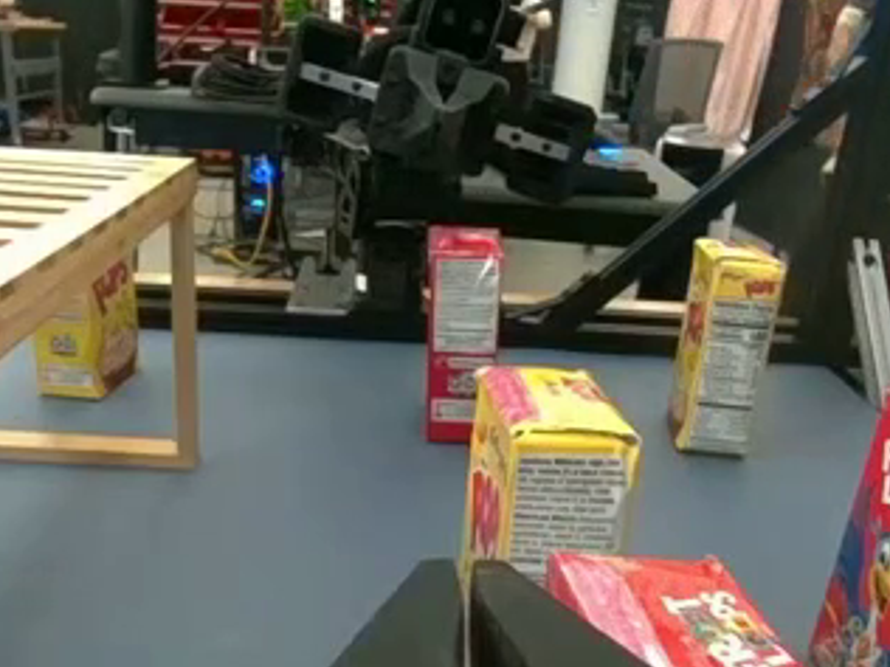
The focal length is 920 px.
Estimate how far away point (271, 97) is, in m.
1.139
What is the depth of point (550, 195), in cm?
58.0
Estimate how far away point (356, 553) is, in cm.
44.6
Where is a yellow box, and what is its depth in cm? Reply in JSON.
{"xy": [733, 280], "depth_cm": 53.2}
